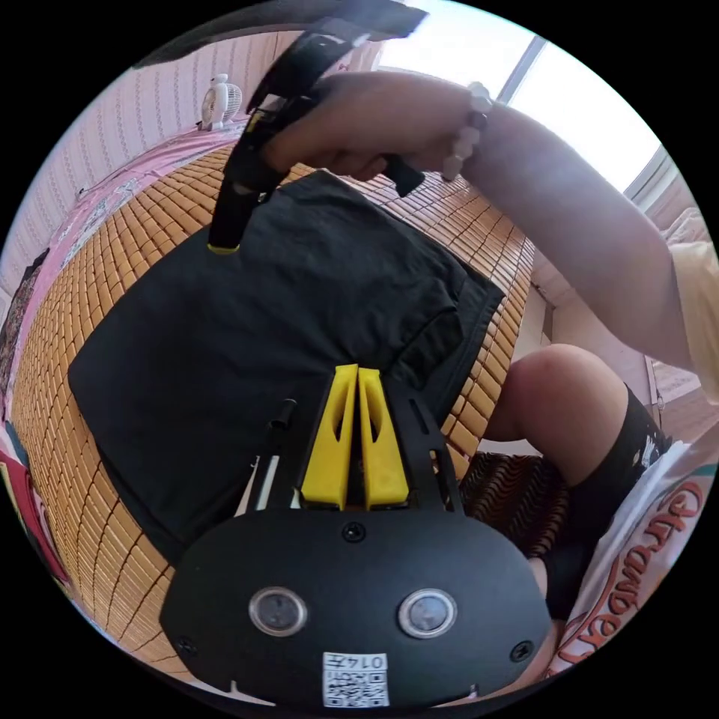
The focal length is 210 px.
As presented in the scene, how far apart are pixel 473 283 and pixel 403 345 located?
19.0 cm

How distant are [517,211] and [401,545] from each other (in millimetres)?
888

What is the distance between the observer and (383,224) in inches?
11.87

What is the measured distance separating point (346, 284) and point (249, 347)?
137 millimetres

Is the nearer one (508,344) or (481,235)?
(508,344)

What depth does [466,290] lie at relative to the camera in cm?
29.3

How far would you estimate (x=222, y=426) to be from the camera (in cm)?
16.9

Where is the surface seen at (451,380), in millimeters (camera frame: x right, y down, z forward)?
(107, 14, 238)

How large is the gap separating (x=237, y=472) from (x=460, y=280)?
1.260 ft

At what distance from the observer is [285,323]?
0.710 feet

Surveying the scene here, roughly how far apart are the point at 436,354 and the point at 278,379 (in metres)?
0.179

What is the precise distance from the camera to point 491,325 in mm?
286

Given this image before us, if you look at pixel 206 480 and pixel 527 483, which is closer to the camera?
pixel 206 480

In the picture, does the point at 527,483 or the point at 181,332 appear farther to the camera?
the point at 527,483

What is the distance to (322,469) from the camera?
0.224 ft

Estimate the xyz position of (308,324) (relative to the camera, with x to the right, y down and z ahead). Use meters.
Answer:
(-0.057, -0.047, 0.222)

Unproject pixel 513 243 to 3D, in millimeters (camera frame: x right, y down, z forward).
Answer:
(410, -336, 421)

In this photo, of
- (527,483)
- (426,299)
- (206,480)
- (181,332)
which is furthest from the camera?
(527,483)

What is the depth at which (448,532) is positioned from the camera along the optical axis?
4.5 cm

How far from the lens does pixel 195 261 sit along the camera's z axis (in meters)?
0.222

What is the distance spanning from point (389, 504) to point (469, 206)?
68.0 centimetres

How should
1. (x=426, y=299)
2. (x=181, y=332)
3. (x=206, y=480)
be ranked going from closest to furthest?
(x=206, y=480) → (x=181, y=332) → (x=426, y=299)

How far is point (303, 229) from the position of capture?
0.881 feet
